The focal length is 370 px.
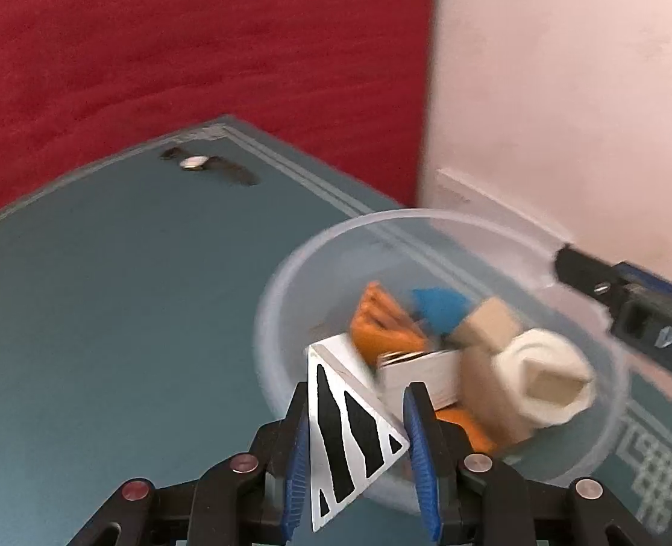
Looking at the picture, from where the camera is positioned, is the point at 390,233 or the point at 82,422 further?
the point at 390,233

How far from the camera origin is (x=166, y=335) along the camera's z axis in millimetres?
234

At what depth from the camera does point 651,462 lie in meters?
0.150

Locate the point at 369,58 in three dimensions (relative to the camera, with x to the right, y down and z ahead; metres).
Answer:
(0.061, -0.451, 0.689)

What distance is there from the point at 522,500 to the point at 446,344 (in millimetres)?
160

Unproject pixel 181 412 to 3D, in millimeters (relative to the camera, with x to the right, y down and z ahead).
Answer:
(-90, 78, 190)

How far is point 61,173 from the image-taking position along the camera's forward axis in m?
0.462

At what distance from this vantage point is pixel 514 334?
20.2 cm

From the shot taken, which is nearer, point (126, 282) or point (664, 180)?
point (126, 282)

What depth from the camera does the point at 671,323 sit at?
8.1 centimetres

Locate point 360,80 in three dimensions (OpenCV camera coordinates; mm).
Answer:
(45, -406, 710)

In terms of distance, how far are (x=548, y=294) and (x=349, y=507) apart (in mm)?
209

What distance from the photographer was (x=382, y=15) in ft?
2.107

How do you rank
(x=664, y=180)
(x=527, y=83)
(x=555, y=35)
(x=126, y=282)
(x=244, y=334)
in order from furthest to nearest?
(x=527, y=83)
(x=555, y=35)
(x=664, y=180)
(x=126, y=282)
(x=244, y=334)

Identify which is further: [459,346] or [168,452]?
[459,346]

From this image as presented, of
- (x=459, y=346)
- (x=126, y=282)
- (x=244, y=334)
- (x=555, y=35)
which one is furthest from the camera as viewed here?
(x=555, y=35)

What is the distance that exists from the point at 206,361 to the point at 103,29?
0.531 meters

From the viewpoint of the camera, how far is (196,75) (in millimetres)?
524

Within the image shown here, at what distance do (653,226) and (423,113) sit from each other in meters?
0.621

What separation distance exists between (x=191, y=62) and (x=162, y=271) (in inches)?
16.48

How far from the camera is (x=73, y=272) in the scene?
28.5cm

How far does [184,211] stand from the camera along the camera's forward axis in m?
0.354

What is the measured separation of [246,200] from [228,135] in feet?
0.700
